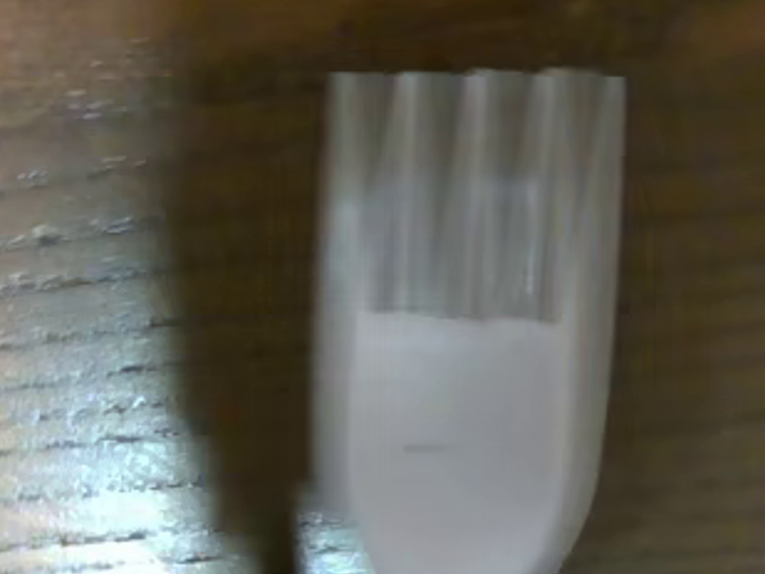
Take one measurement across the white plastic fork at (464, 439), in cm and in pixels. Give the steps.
True size ≈ 3.0 cm
Endpoints: (317, 433), (599, 445)
Size in pixels = sqrt((599 - 317)^2 + (445 - 433)^2) = 282 px
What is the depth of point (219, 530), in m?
0.091
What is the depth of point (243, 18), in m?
0.071
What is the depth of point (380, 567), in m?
0.087
